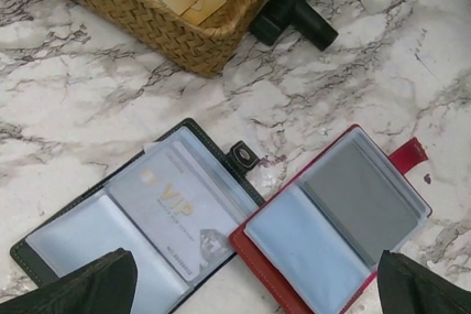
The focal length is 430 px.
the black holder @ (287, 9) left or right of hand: Right
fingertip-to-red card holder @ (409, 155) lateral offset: Right 12.1 cm
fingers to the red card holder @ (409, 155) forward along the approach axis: 18.7 cm
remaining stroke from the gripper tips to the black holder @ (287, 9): 27.4 cm
